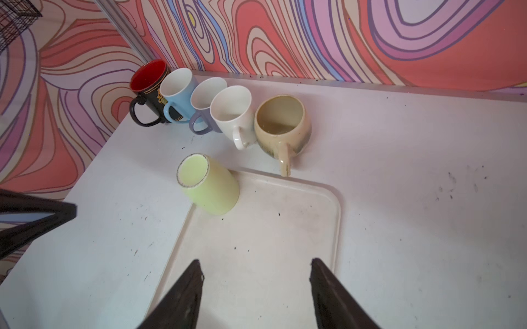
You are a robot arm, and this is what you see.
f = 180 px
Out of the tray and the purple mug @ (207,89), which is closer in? The tray.
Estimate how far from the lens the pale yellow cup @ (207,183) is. Around 280 millimetres.
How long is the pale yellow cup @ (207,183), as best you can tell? Around 119 millimetres.
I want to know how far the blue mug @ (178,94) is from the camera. Around 394 millimetres.
